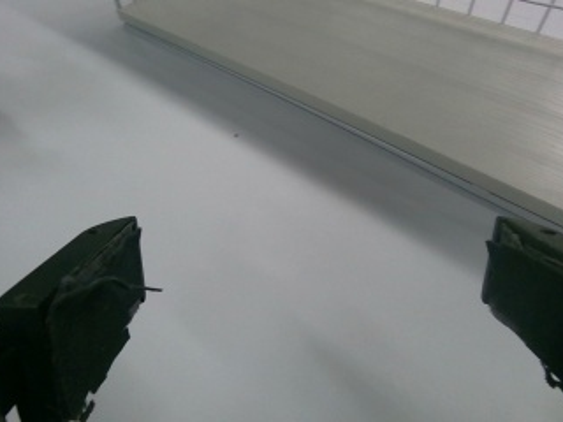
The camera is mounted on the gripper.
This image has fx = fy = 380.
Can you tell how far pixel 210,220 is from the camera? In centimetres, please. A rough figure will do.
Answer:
21 centimetres.
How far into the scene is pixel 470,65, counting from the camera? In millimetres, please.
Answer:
251 millimetres.
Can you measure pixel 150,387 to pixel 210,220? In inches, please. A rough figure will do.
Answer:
3 inches.
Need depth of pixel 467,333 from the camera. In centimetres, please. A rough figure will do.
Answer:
16 centimetres.
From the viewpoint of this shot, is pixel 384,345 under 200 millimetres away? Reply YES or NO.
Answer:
YES.
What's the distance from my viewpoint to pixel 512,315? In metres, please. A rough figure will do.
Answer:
0.08 metres.
